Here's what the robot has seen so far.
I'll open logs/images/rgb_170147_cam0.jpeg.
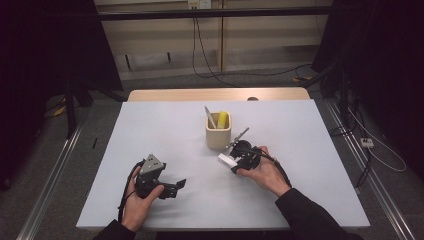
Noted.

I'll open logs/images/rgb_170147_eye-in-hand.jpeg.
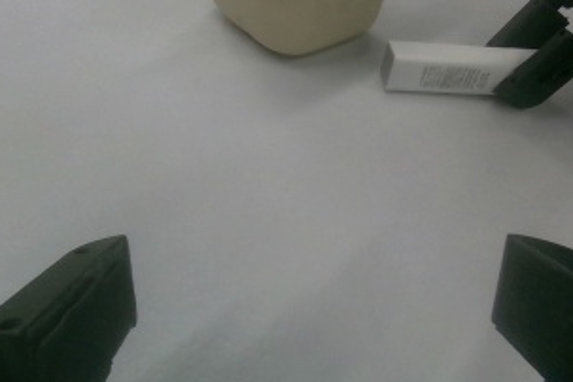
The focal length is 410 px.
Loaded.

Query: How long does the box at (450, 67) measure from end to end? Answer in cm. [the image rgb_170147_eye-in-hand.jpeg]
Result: Approximately 6.5 centimetres.
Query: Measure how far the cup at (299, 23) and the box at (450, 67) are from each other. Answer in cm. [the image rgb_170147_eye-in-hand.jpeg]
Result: Approximately 8.0 centimetres.
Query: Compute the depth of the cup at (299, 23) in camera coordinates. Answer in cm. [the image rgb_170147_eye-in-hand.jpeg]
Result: Approximately 20.3 centimetres.
